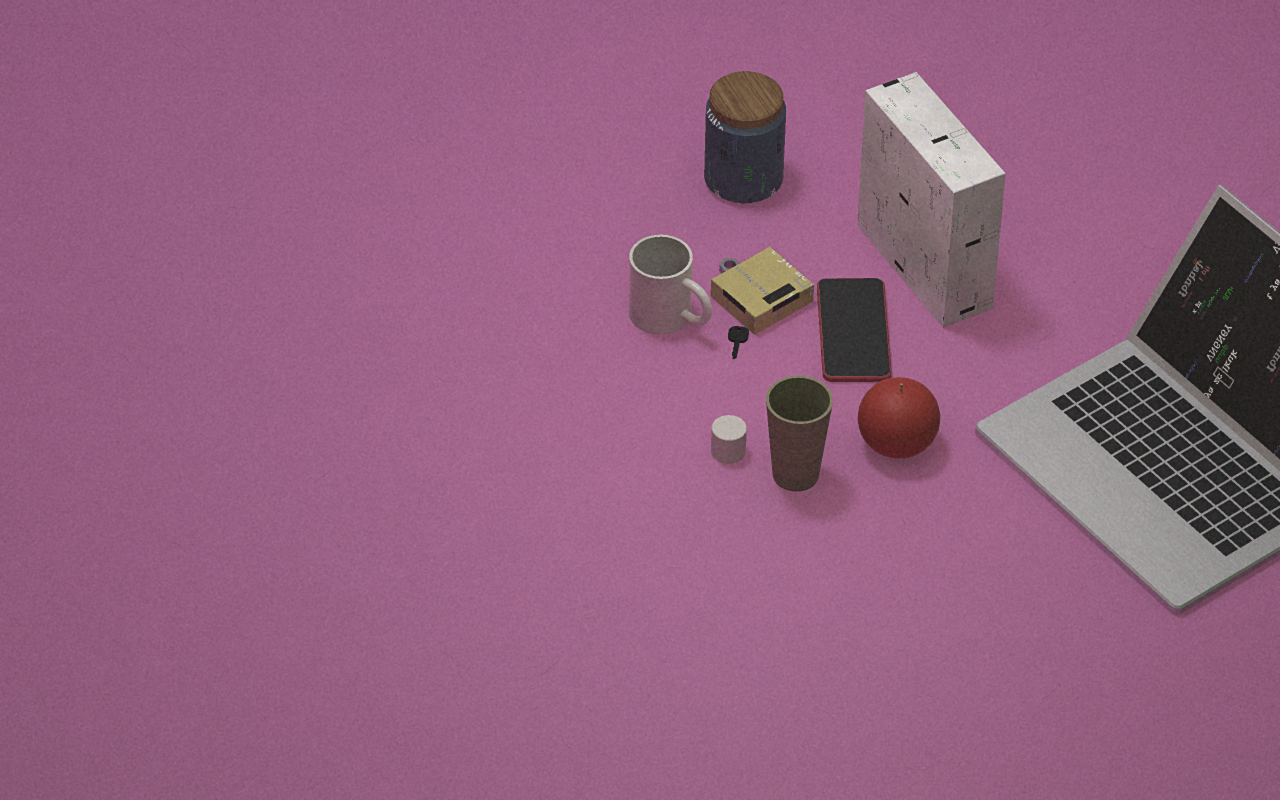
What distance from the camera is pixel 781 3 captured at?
16.344ft

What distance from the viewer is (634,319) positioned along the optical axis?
15.163 ft

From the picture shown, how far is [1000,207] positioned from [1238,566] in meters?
0.450

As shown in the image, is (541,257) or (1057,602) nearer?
(1057,602)

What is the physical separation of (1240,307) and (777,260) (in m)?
0.488

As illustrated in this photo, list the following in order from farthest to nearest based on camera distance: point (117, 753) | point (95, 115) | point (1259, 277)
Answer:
point (95, 115)
point (1259, 277)
point (117, 753)

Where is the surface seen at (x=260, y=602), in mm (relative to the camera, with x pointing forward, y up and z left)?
(4356, -197, 370)

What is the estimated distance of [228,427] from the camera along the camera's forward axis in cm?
452.0

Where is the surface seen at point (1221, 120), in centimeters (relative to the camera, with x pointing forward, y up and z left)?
(485.4, 30.4, -63.2)

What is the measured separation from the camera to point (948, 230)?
453.2cm

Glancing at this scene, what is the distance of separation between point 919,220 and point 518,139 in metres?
0.490

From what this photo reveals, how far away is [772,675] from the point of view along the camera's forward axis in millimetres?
4297

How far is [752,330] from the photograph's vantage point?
4617mm

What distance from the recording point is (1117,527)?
173.99 inches

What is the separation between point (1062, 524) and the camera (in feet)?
14.559

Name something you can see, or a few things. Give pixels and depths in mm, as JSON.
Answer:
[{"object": "laptop", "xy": [1172, 420], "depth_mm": 4522}, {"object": "mug", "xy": [664, 286], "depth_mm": 4568}]

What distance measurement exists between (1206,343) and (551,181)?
733mm

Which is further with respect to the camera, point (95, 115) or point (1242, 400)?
point (95, 115)
